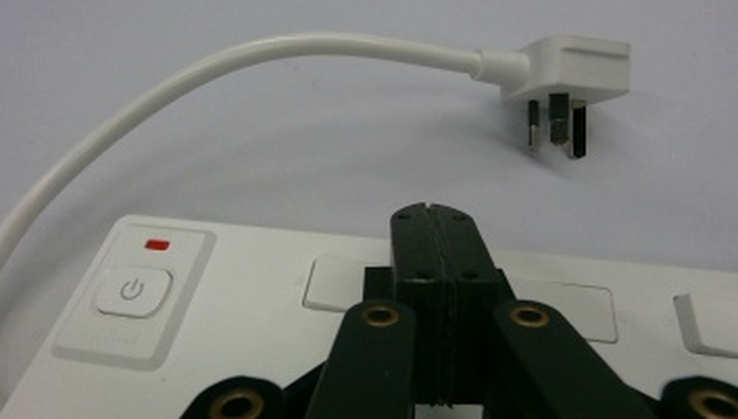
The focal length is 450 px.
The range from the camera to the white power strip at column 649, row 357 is 3.8 in.
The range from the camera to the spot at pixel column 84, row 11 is 10.2 in.
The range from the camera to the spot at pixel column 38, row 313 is 5.7 in.
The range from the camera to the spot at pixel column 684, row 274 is 4.2 in.
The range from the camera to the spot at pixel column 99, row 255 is 4.9 in.
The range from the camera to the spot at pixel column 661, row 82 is 7.2 in.
